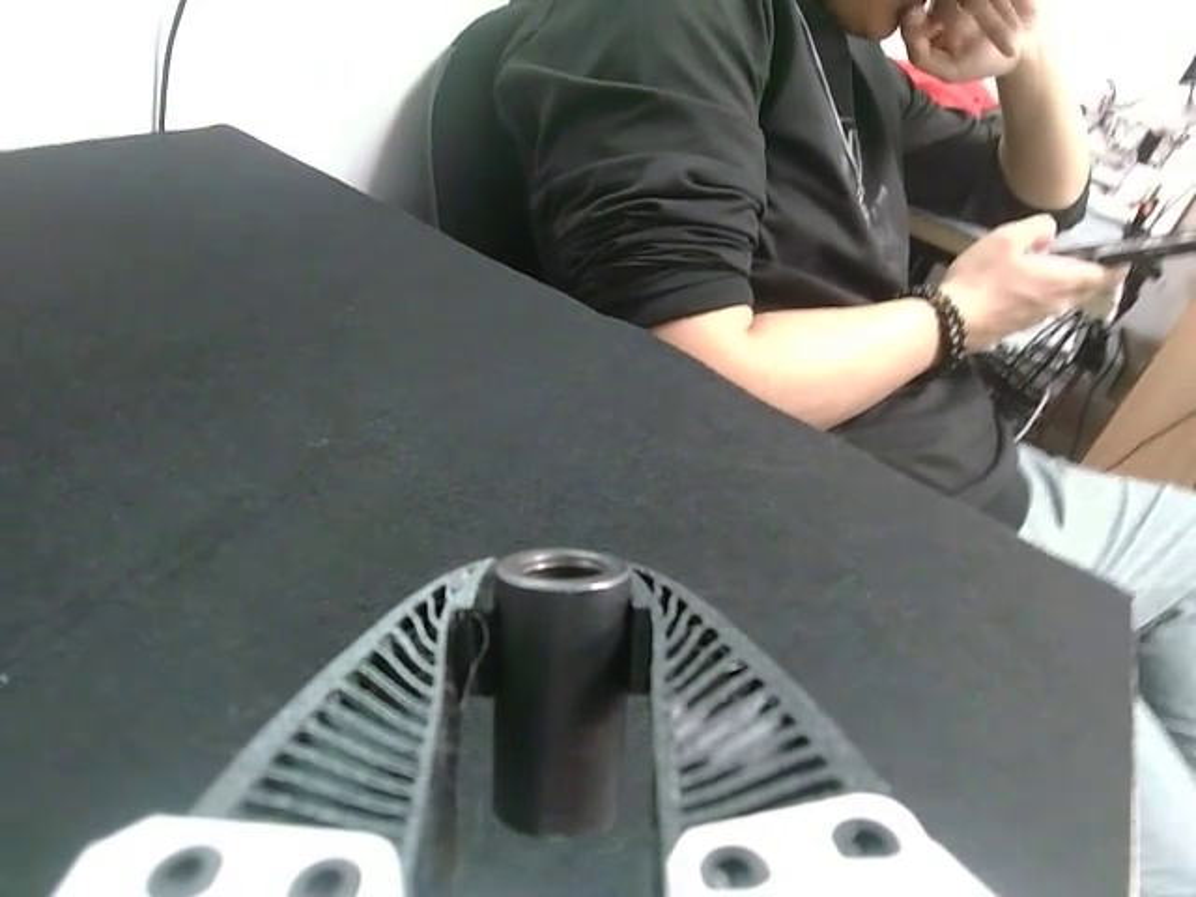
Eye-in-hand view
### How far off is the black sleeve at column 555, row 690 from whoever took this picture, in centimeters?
Around 11.8 cm.

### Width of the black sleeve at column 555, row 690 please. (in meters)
Around 0.020 m.

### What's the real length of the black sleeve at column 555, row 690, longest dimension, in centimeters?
Around 4.2 cm.

